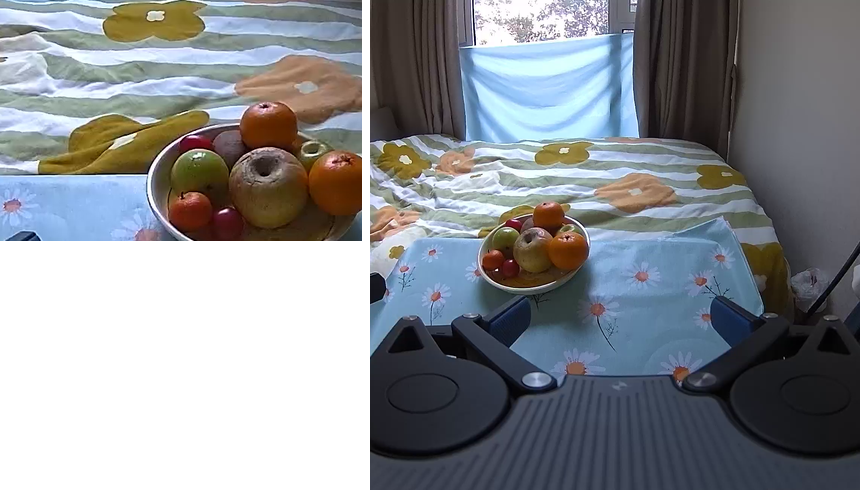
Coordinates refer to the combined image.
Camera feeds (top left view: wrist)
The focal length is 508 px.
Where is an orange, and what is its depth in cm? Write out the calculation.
Pixel: (270, 125)
Opposite edges: (239, 125), (297, 125)
Size in pixels = 297 - 239 = 58 px
True size: about 5.8 cm
Depth = focal length * true size / size in pixels = 508 * 5.8 / 58 = 50.8 cm
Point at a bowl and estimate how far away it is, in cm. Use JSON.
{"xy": [172, 216], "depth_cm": 42.9}
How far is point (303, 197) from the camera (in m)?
0.431
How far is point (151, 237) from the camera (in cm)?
45.7
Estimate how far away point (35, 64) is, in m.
1.105
